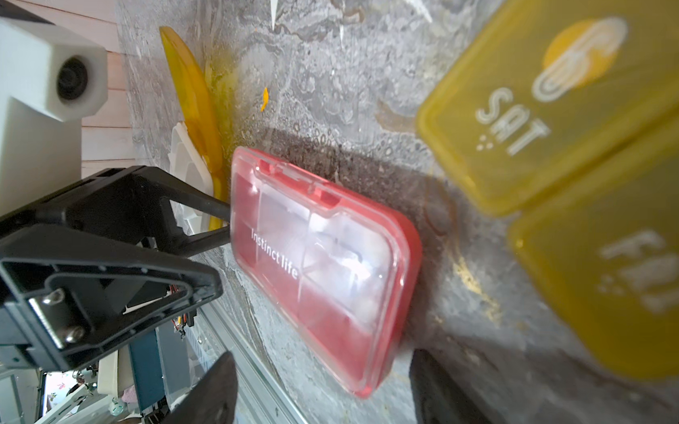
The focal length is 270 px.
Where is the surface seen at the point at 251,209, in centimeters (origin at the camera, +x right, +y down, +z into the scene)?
(-4.5, -0.1, 13.6)

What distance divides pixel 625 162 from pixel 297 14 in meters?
0.127

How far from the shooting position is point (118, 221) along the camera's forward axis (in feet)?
0.513

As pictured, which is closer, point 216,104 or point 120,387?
point 216,104

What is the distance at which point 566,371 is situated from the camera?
7.1cm

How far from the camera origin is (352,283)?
93 millimetres

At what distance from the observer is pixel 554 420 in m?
0.075

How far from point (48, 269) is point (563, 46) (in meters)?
0.174

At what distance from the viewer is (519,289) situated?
2.98 inches

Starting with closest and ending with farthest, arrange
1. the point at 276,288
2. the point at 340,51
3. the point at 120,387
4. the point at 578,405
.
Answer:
1. the point at 578,405
2. the point at 340,51
3. the point at 276,288
4. the point at 120,387

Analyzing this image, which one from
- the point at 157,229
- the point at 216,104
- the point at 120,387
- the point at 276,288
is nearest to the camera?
the point at 276,288

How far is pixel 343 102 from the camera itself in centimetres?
11.0

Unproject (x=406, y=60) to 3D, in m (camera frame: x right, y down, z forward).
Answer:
(0.021, -0.046, 0.089)

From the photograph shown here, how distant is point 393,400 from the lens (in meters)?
0.117

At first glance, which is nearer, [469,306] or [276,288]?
[469,306]

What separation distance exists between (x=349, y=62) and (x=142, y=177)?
14.7 cm

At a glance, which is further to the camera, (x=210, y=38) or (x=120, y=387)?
(x=120, y=387)

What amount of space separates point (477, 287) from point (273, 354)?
0.534ft

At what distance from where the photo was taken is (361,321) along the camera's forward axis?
0.306 ft

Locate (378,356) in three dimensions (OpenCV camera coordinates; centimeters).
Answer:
(1.3, 4.5, 9.2)

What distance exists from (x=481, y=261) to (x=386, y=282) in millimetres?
28

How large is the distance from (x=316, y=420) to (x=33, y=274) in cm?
15.8

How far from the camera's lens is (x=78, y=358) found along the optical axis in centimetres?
12.0
